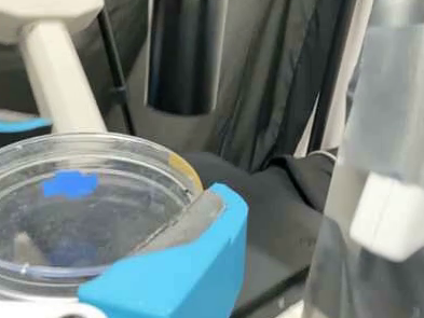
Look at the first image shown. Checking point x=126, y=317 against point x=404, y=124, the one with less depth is point x=126, y=317.
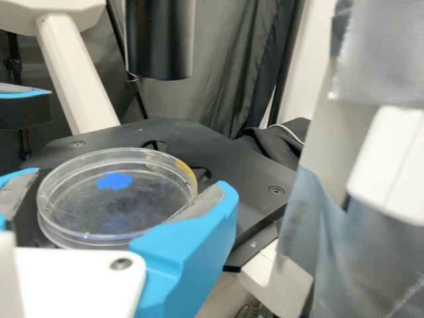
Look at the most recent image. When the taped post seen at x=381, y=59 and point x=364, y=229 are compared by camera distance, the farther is point x=364, y=229.
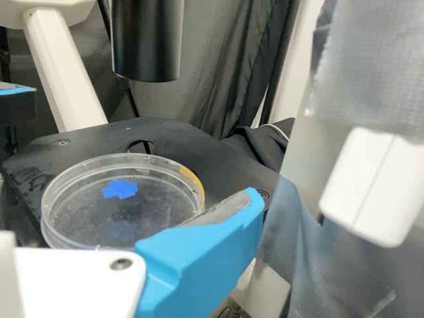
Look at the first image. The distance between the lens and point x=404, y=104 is 15.5 cm.
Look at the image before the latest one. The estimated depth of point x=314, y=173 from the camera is 11.6 cm.
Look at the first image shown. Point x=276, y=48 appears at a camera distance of 118.5 cm.
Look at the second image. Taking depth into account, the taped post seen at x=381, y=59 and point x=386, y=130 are 1.8 cm apart.
